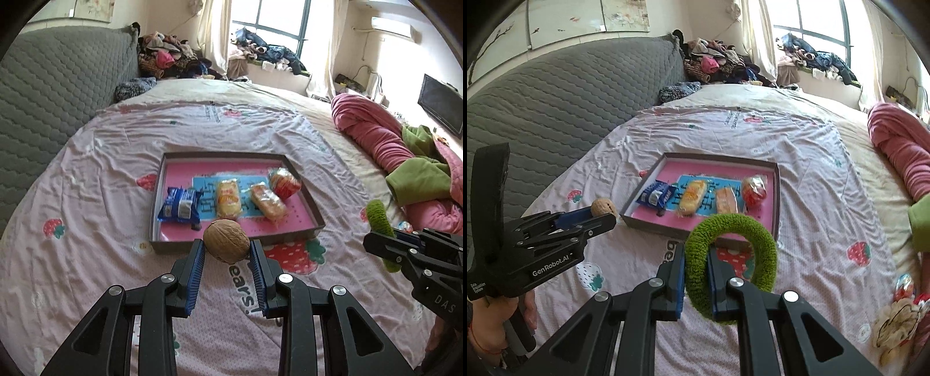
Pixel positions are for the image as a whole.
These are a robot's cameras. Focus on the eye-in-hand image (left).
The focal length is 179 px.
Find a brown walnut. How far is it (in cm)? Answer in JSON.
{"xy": [226, 245], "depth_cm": 11.2}
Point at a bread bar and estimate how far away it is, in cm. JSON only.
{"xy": [267, 201], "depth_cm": 32.5}
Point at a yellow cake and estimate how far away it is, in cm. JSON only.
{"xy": [229, 198], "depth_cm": 31.7}
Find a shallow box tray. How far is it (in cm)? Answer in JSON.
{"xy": [171, 157], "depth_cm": 40.0}
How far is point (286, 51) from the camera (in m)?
2.015
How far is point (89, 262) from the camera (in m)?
0.214
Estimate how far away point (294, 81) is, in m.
2.313
